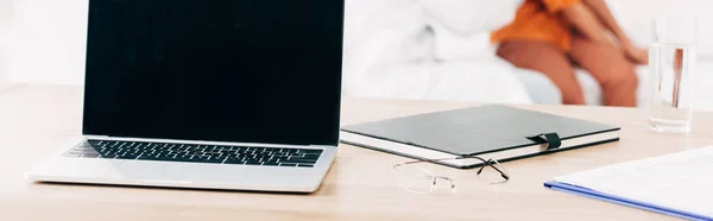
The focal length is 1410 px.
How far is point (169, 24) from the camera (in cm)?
161.9
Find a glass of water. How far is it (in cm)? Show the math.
Pixel: (672, 74)
Edge pixels: (669, 131), (675, 18)
Size in pixels = √((675 - 669)² + (131 - 18)²) = 113 px
Actual size ≈ 14.2 cm
Depth = focal length · actual size / size in pixels = 1410 · 14.2 / 113 = 177.2 cm
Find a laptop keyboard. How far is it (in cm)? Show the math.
Pixel: (195, 152)
Edge pixels: (67, 152), (319, 157)
Size in pixels = √((319 - 67)² + (157 - 152)²) = 252 px
Actual size ≈ 27.4 cm
Depth = focal length · actual size / size in pixels = 1410 · 27.4 / 252 = 153.3 cm
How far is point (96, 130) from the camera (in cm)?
161.7
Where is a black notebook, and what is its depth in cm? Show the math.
Pixel: (478, 133)
Edge pixels: (340, 136), (618, 133)
Size in pixels = √((618 - 340)² + (136 - 133)²) = 278 px
Actual size ≈ 32.7 cm
Depth = focal length · actual size / size in pixels = 1410 · 32.7 / 278 = 165.9 cm
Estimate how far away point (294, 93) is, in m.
1.600
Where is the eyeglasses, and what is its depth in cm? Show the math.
Pixel: (434, 181)
Edge pixels: (398, 177), (506, 170)
Size in pixels = √((506 - 398)² + (177 - 170)²) = 108 px
Actual size ≈ 11.4 cm
Depth = focal length · actual size / size in pixels = 1410 · 11.4 / 108 = 148.8 cm
